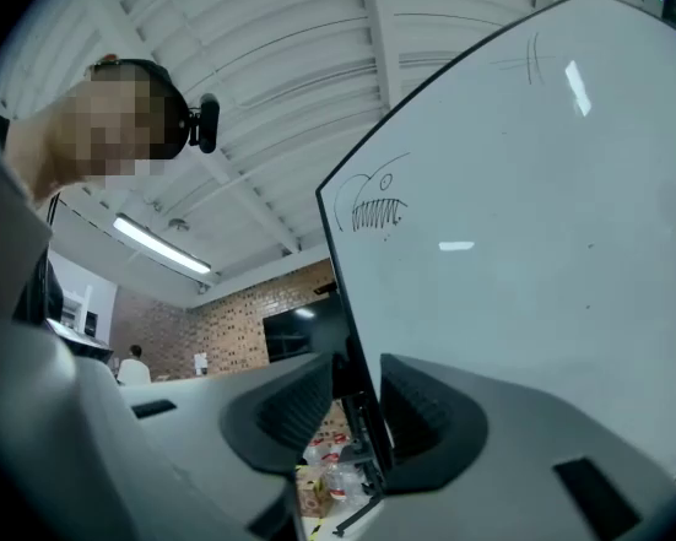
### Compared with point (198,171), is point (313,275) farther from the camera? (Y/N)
Y

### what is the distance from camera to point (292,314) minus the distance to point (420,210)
1.13 meters, approximately.

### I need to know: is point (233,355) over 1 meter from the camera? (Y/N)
Y

